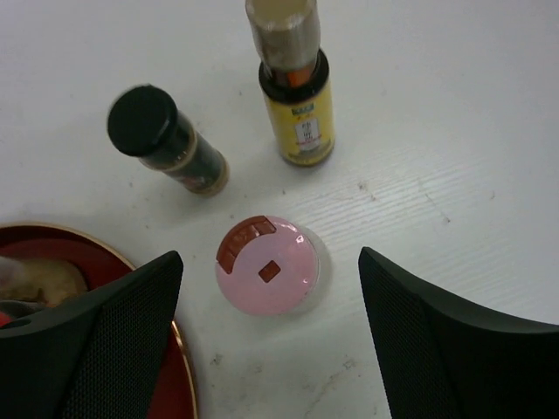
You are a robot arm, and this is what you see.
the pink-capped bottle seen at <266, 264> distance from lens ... 0.158 m
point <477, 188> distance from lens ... 0.255 m
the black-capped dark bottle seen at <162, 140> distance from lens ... 0.183 m
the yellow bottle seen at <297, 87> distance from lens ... 0.170 m
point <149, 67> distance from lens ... 0.314 m
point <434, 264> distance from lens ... 0.249 m
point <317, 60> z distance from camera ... 0.165 m
